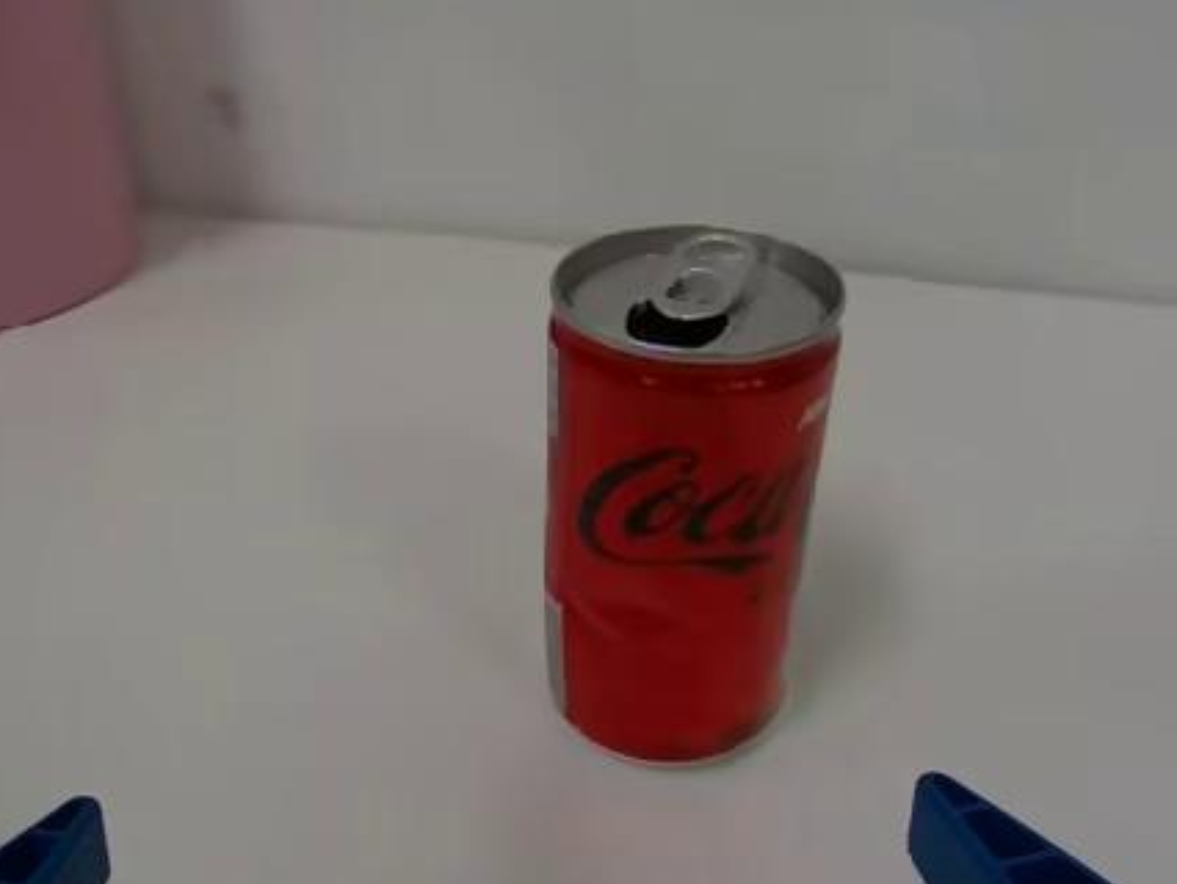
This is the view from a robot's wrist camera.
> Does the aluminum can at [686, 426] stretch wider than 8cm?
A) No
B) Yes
A)
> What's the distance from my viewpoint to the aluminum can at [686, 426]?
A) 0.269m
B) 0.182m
B)
